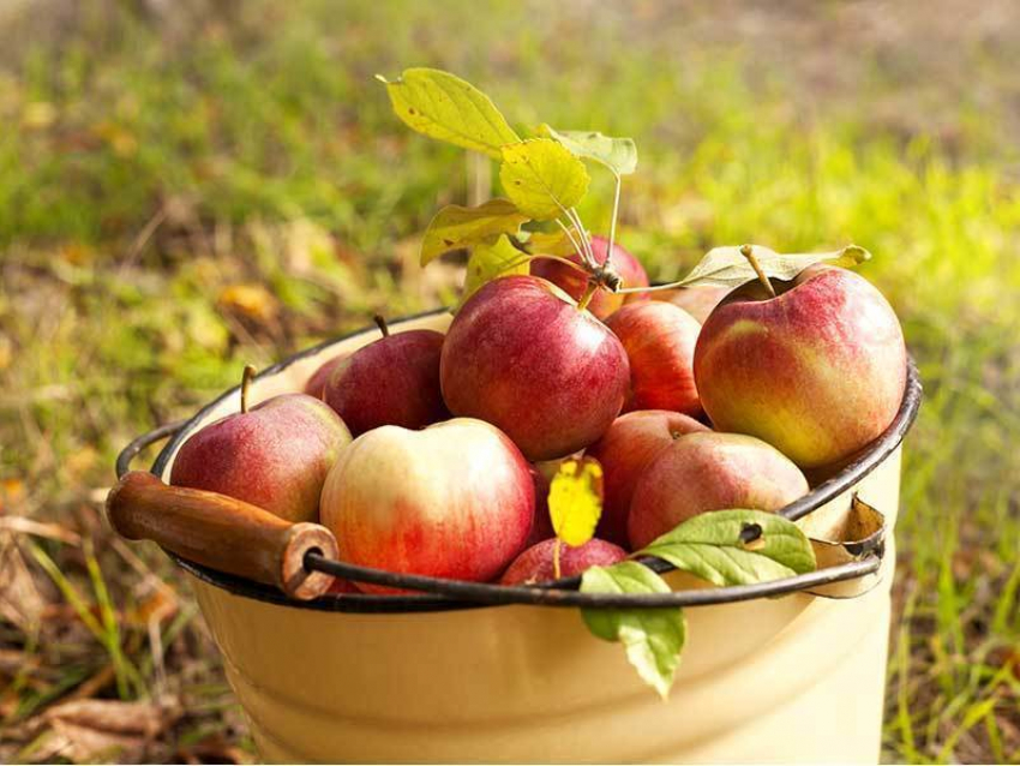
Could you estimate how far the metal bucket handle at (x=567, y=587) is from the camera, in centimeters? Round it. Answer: 64 centimeters
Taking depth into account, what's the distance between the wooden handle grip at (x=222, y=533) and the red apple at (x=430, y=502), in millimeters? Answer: 73 millimeters
